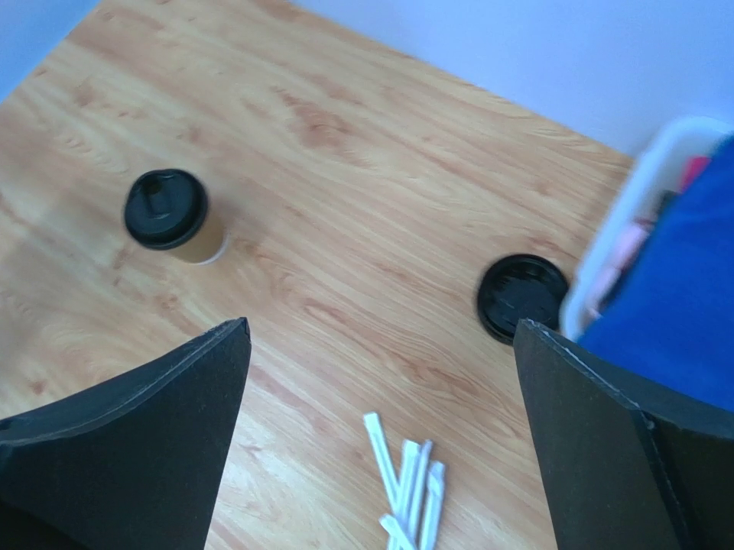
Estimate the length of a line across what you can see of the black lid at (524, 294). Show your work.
Actual size ≈ 9.1 cm
Edges: (477, 310), (567, 281)
Apparent size = √((567 − 477)² + (310 − 281)²) = 95 px
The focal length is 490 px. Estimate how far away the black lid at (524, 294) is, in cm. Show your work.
Distance from the camera = focal length × actual size ÷ apparent size = 490 × 9.1 ÷ 95 = 46.9 cm
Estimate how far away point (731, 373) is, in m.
0.355
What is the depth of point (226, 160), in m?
0.625
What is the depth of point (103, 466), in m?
0.073
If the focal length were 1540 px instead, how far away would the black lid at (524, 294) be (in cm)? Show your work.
Distance from the camera = focal length × actual size ÷ apparent size = 1540 × 9.1 ÷ 95 = 147.5 cm
